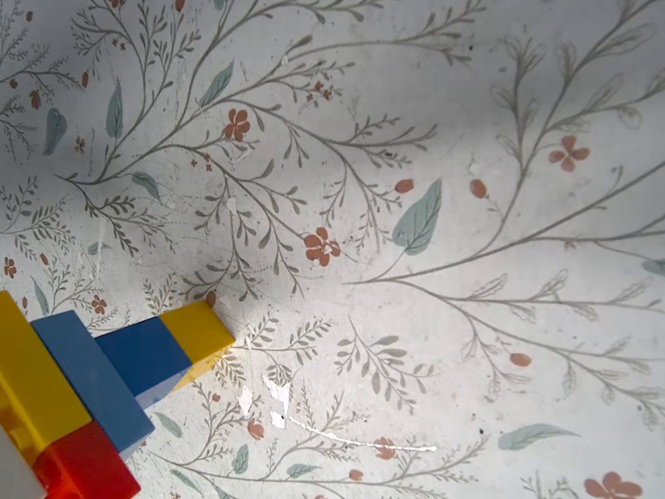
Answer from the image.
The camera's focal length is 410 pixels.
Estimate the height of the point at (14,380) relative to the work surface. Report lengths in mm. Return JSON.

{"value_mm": 114}

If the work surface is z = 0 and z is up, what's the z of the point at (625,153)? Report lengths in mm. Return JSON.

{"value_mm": 0}

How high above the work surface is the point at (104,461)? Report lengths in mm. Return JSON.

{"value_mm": 101}

